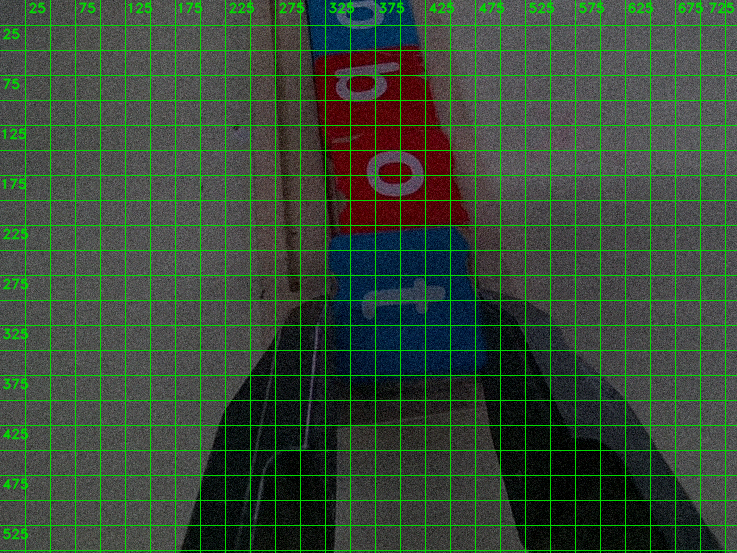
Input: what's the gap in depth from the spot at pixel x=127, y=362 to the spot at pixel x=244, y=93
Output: 3.0 centimeters.
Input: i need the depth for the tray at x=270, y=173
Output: 11.8 centimeters.
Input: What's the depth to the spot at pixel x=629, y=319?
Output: 10.3 centimeters.
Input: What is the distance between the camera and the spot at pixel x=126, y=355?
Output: 10.2 centimeters.
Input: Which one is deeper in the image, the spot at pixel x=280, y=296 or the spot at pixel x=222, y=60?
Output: The spot at pixel x=222, y=60.
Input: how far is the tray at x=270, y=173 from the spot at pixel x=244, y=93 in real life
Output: 3.2 centimeters.
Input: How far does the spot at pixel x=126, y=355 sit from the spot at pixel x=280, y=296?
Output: 3.7 centimeters.
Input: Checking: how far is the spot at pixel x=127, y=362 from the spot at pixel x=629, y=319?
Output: 11.5 centimeters.
